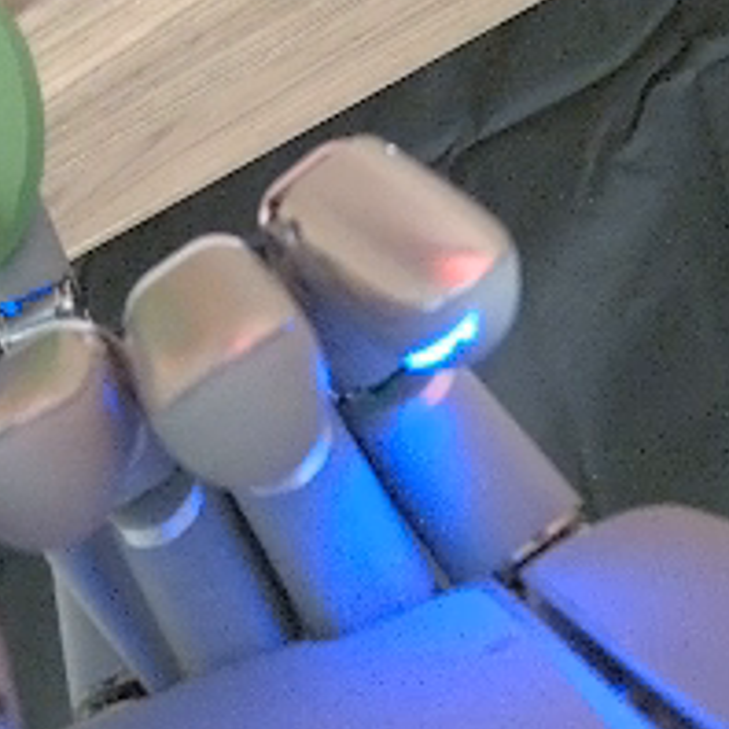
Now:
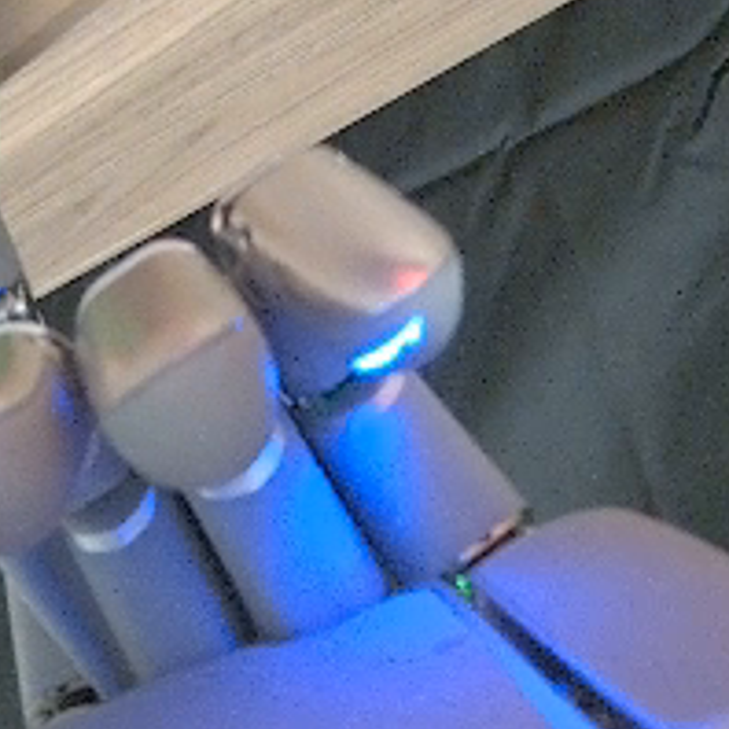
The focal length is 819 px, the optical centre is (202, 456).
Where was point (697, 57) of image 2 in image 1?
[629, 69]
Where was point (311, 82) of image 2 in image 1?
[269, 87]
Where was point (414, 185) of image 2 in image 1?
hidden
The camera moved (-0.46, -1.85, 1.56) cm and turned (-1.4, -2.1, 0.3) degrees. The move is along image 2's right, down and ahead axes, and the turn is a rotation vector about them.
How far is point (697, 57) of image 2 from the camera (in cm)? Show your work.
Match in image 1: (629, 69)
Lens distortion: small, but non-square pixels can throw off triangulation
Depth ≈ 41.5 cm
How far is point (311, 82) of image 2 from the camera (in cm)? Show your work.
Match in image 1: (269, 87)
Lens distortion: small, but non-square pixels can throw off triangulation
Depth ≈ 43.0 cm
